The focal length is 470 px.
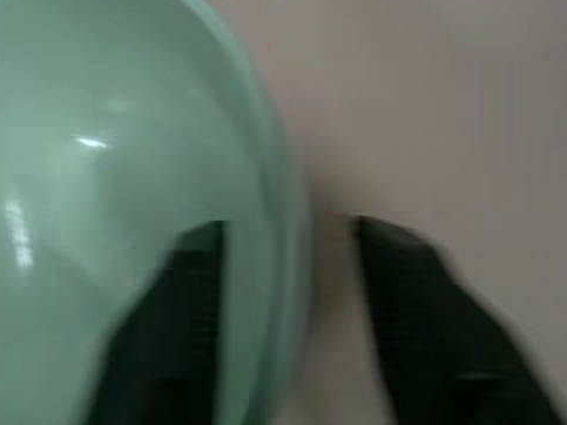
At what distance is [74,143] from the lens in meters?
0.14

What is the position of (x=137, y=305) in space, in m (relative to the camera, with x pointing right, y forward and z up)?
(-0.023, 0.072, -0.015)

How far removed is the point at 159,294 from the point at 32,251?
3.91 inches

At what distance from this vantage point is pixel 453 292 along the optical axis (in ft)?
0.25

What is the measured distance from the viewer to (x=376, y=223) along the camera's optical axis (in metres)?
0.10

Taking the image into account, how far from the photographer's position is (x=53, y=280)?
0.485ft

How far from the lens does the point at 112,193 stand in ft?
0.47

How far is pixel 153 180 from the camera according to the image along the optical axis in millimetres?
138

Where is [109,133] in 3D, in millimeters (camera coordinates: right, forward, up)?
(-55, 142, 25)

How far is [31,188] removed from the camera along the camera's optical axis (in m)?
0.15

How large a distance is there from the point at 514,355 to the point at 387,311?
21mm

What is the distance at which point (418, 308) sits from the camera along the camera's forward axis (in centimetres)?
7.6

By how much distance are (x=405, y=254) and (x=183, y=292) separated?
0.04 meters

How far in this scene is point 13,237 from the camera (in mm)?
149

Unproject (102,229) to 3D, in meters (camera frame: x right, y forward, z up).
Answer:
(-0.058, 0.145, -0.005)
